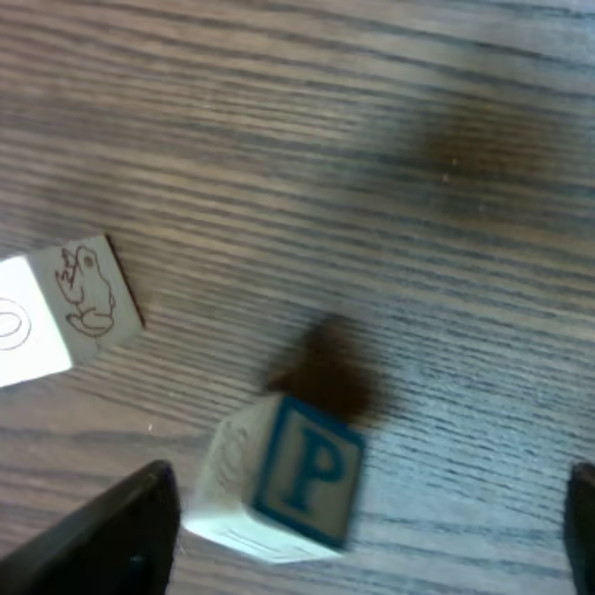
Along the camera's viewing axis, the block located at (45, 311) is 130mm out.
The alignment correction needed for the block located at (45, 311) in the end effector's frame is 79mm to the left and 14mm up.
